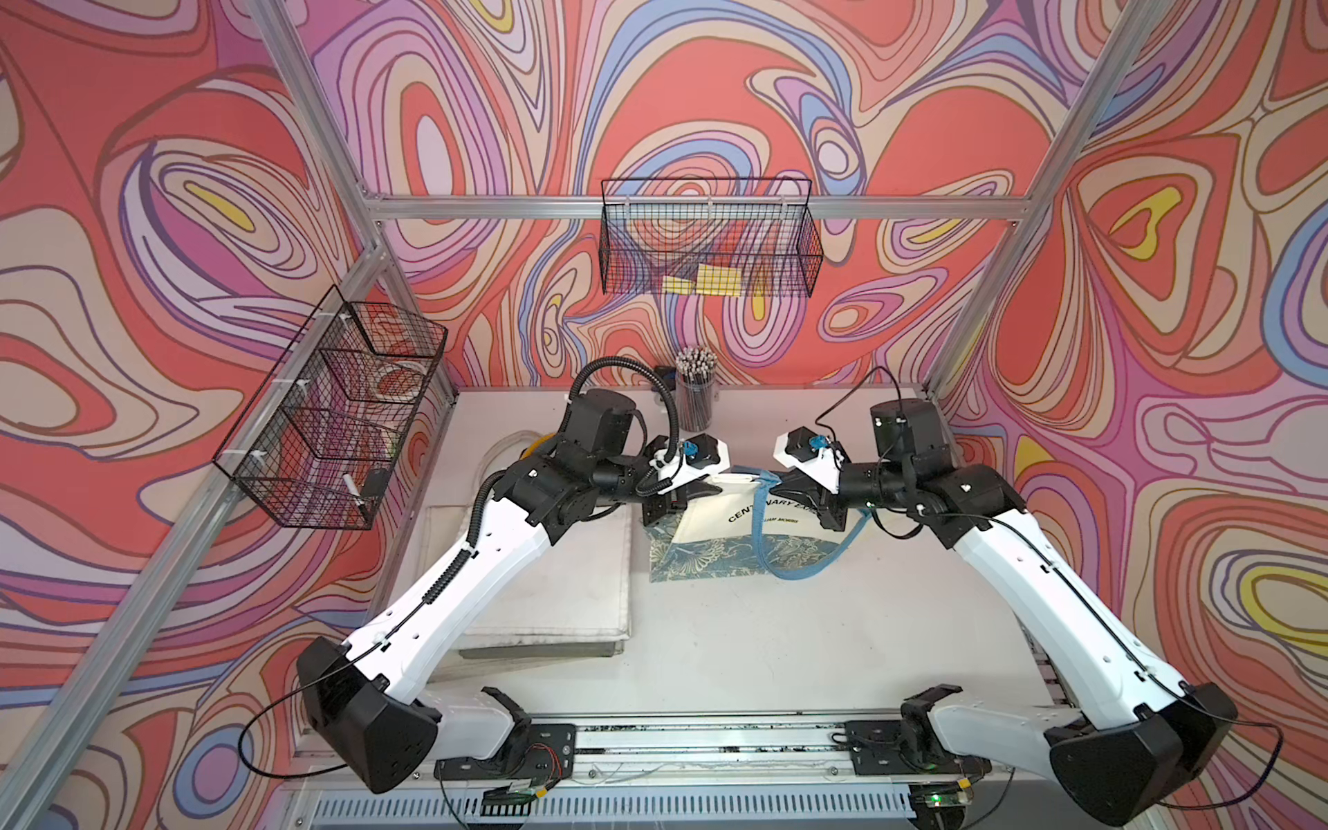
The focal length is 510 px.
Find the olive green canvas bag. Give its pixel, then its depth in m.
(513, 650), 0.807 m
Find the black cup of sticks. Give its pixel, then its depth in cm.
(697, 366), 101.7 cm
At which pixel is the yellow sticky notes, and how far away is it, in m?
(710, 279), 0.933 m
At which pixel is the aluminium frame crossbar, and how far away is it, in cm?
(428, 205), 91.0 cm
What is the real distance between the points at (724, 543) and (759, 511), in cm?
12.9
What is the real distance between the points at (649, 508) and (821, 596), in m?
0.451
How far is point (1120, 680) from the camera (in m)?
0.400
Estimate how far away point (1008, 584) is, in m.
0.470
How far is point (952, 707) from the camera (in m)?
0.620
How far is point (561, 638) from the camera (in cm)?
80.8
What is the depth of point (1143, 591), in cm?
71.5
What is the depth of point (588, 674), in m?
0.827
